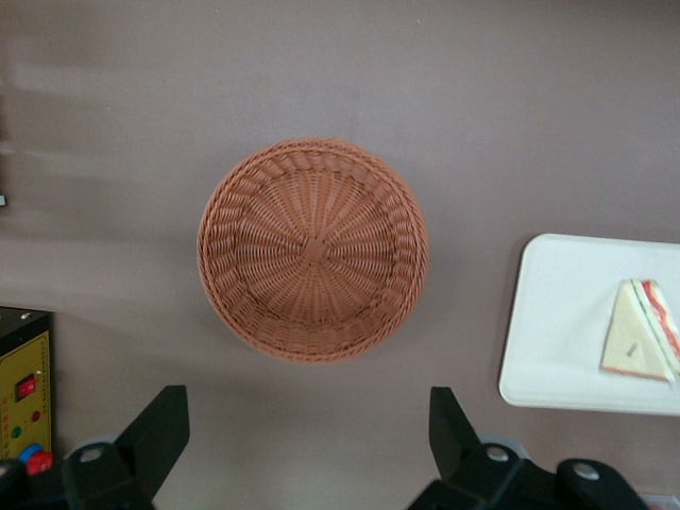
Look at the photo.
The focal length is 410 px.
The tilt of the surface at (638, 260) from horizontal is 0°.
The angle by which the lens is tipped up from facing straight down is 12°.
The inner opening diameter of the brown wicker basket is 27.4 cm.
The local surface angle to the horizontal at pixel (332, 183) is 4°.
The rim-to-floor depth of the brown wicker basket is 4.7 cm.
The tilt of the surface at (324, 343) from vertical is 35°.
